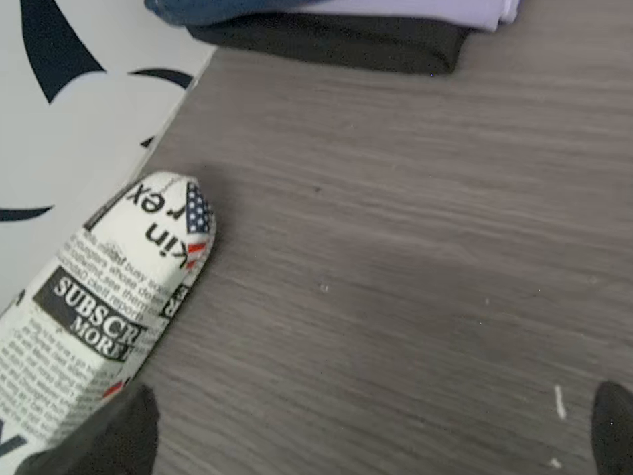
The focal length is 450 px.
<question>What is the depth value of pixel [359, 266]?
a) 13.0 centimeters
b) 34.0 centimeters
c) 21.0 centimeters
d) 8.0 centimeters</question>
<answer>c</answer>
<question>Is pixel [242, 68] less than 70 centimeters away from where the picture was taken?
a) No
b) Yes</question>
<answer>b</answer>
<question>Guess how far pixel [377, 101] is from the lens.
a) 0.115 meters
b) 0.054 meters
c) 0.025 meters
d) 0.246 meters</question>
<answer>d</answer>
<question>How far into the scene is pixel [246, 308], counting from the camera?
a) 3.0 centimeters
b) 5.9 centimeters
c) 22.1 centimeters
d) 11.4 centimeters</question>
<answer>c</answer>
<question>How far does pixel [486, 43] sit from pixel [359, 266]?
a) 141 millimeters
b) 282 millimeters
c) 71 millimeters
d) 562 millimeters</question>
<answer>a</answer>
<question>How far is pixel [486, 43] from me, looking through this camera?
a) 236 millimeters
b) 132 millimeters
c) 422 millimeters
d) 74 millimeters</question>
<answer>a</answer>
